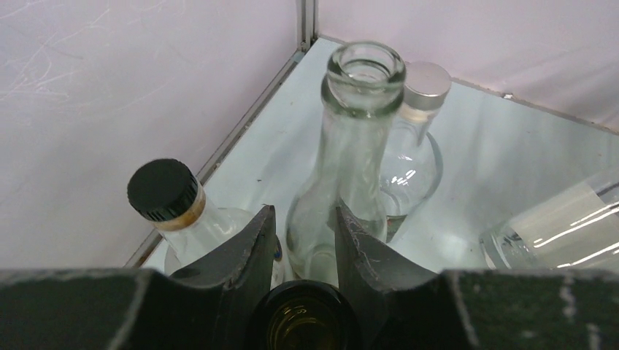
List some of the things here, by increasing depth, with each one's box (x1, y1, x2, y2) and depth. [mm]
1. clear glass bottle: [127, 159, 284, 288]; 136 mm
2. clear glass bottle: [380, 61, 451, 242]; 272 mm
3. clear glass bottle: [480, 167, 619, 273]; 293 mm

